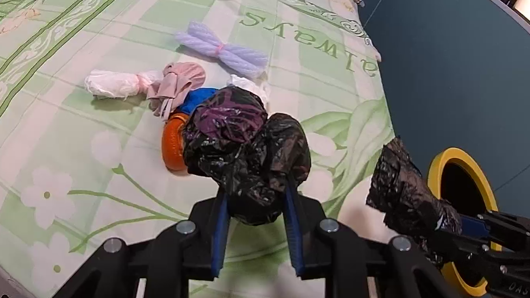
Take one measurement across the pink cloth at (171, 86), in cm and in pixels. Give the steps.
Physical size ≈ 8.0 cm
Edge pixels: (150, 107), (196, 63)
Size in the image = √((196 - 150)² + (107 - 63)²) = 64 px
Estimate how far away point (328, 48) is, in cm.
49.6
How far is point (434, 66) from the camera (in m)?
0.740
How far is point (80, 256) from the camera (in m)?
0.159
